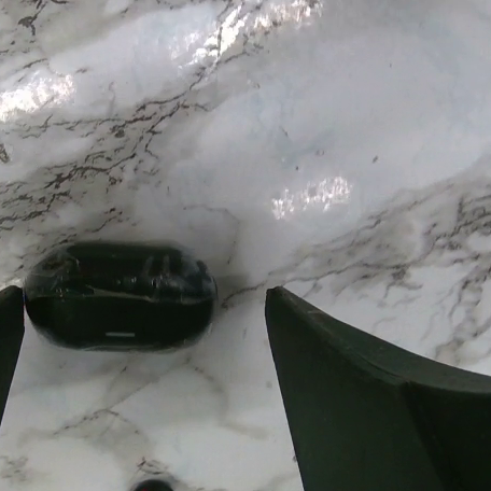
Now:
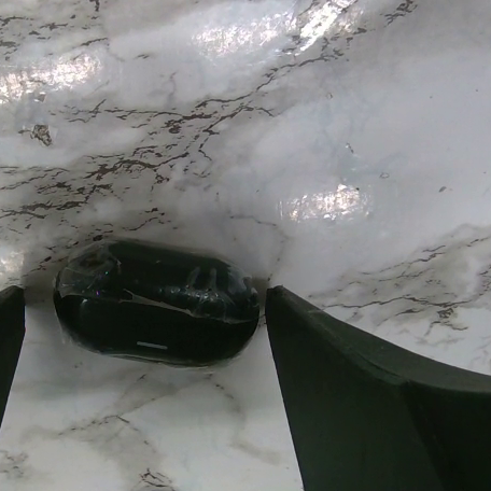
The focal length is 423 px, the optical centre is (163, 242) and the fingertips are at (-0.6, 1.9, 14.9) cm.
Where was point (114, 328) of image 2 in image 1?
[86, 322]
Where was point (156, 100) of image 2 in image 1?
[99, 109]
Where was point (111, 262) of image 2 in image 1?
[70, 262]
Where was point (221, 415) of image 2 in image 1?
[204, 397]
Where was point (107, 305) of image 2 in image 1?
[73, 302]
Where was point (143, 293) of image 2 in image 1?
[103, 287]
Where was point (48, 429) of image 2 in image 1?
[44, 429]
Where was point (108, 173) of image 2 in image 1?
[64, 181]
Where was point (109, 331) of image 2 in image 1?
[81, 325]
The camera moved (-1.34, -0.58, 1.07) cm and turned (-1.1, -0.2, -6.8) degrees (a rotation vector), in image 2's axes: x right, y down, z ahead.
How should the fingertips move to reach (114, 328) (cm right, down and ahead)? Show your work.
Match in image 1: (86, 322)
Lens distortion: small
Without the rotation = (86, 322) rotated by (1.1, 0.2, 6.8) degrees = (79, 304)
Disparity in x = 79 - 114 = -35 px
Pixels from centre = 79 - 163 = -84 px
Depth = (focal length · move right - pixels from centre · move ahead) / disparity = (423 · (-1.34) - (-84) · 1.07) / (-35) = (-566.82 - (-89.88)) / (-35) = -476.94 / (-35) = 13.6 cm
Right of the camera = (x - centre x) · depth / focal length = (114 - 163) · 13.6 / 423 = -1.6 cm
Down from the camera = (y - centre y) · depth / focal length = (328 - 242) · 13.6 / 423 = 2.8 cm
From the fingertips = (right, down, depth) - fingertips = (-1.6, 2.8, 13.6) - (-0.6, 1.9, 14.9) = (-1.0, 0.9, -1.3) cm
Would the fingertips close on that exact spot? yes
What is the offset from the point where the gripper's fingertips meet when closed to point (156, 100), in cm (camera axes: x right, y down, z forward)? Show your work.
Match in image 1: (99, 109)
Lens distortion: small
Without the rotation = (99, 109) rotated by (1.1, 0.2, 6.8) degrees = (117, 93)
Disparity in x = 117 - 156 = -39 px
Pixels from centre = 117 - 163 = -46 px
Depth = (focal length · move right - pixels from centre · move ahead) / disparity = (423 · (-1.34) - (-46) · 1.07) / (-39) = (-566.82 - (-49.22)) / (-39) = -517.6 / (-39) = 13.3 cm
Right of the camera = (x - centre x) · depth / focal length = (156 - 163) · 13.3 / 423 = -0.2 cm
Down from the camera = (y - centre y) · depth / focal length = (100 - 242) · 13.3 / 423 = -4.5 cm
From the fingertips = (right, down, depth) - fingertips = (-0.2, -4.5, 13.3) - (-0.6, 1.9, 14.9) = (0.4, -6.4, -1.6) cm
Would the fingertips close on that exact spot? no
